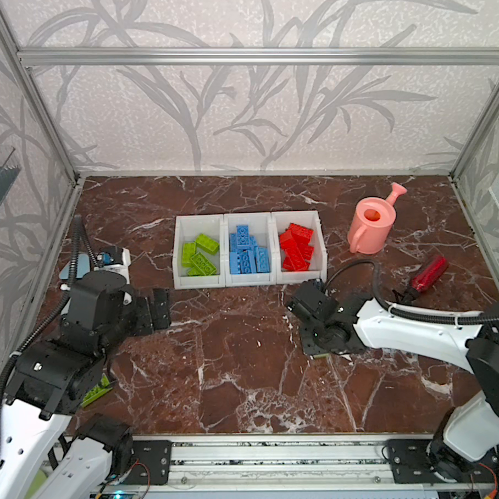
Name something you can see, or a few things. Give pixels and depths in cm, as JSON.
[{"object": "white middle sorting bin", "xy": [257, 224], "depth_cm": 106.3}]
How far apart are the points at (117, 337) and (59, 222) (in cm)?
72.4
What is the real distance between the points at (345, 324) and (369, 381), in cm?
31.4
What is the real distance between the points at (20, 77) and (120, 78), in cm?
23.0
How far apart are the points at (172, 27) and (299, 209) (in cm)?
57.6
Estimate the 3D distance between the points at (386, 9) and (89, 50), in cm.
68.9
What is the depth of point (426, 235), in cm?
109.0
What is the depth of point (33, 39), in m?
0.94
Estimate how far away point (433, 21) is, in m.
0.92
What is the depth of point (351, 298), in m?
0.66
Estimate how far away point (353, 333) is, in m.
0.62
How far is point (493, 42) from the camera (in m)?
0.96
